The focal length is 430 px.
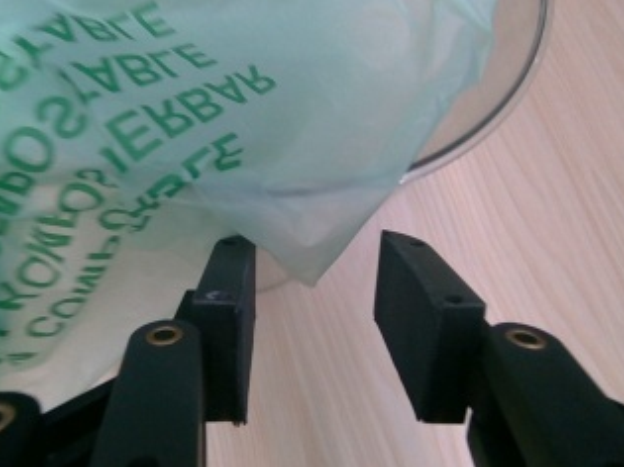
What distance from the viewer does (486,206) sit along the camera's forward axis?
0.932 ft

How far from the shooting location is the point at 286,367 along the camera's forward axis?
0.740 feet

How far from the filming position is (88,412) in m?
0.061

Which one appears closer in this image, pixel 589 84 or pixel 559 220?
pixel 559 220

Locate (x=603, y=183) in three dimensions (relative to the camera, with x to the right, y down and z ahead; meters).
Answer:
(0.198, -0.035, 0.311)

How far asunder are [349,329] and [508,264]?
11.1 centimetres

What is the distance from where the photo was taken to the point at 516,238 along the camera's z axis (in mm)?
282

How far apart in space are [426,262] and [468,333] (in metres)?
0.019

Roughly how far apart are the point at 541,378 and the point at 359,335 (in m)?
0.180

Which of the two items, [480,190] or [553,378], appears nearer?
[553,378]

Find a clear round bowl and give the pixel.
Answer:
[490, 115]

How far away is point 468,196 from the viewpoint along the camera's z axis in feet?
0.931

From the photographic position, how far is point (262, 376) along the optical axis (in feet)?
0.726

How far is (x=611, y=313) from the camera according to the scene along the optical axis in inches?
11.04

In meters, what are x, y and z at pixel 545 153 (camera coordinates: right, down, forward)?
(0.159, -0.055, 0.308)

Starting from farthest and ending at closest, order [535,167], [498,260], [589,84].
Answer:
[589,84] → [535,167] → [498,260]

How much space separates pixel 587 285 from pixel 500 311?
65 millimetres

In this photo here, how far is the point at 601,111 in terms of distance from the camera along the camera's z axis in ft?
1.090
